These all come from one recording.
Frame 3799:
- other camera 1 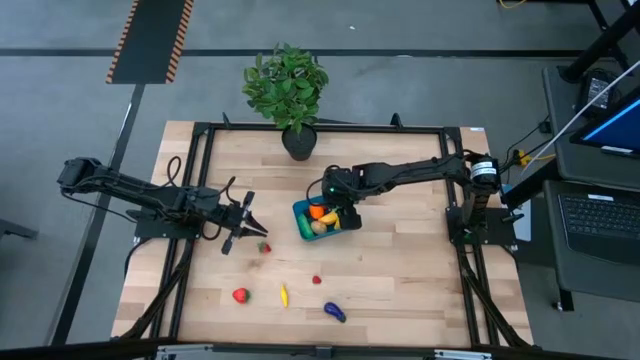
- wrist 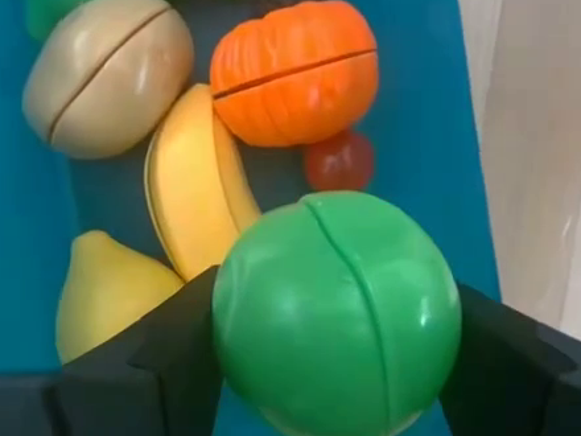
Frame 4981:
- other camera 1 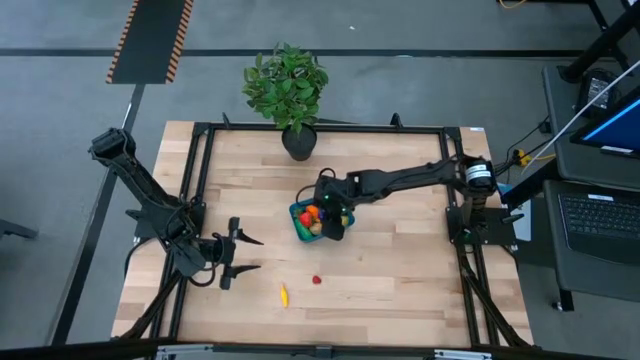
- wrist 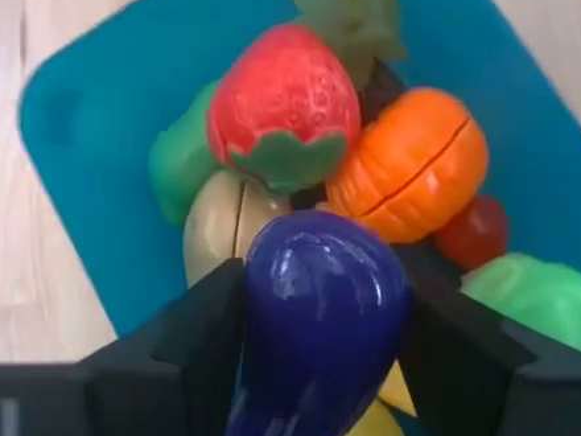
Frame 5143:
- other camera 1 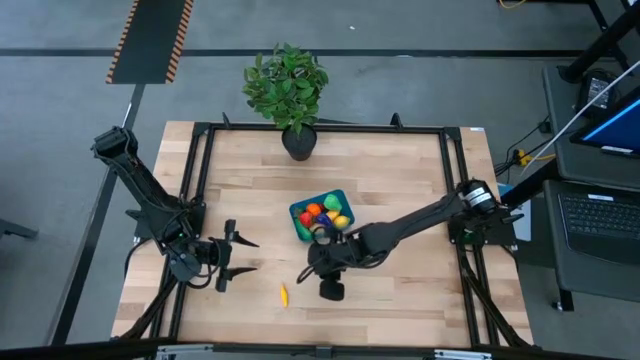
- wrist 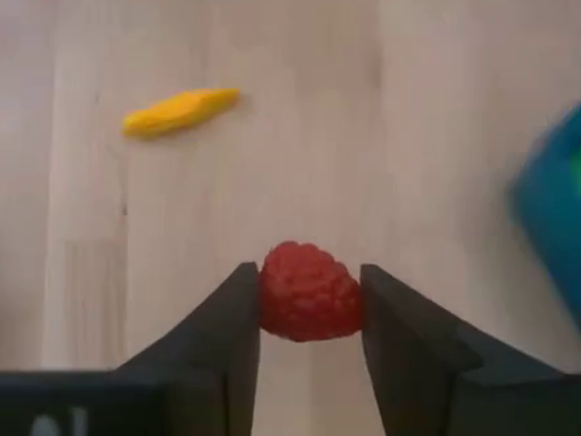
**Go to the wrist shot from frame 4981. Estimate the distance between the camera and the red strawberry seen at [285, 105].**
11.7 centimetres

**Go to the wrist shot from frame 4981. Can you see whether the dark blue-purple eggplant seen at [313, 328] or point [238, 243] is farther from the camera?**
point [238, 243]

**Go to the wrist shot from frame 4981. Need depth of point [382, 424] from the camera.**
13.6 centimetres

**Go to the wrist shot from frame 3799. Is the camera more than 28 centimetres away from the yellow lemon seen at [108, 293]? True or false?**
false

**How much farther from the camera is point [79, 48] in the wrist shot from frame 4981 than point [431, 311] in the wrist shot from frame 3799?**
5.3 centimetres

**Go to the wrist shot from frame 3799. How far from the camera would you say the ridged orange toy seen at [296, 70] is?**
12.3 centimetres

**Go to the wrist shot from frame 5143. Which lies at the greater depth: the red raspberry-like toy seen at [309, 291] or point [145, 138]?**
point [145, 138]

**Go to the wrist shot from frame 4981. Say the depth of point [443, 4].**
12.6 centimetres

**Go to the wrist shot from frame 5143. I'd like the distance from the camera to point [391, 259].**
21.7 centimetres

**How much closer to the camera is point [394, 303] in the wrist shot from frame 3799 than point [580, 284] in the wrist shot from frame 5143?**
11.1 centimetres

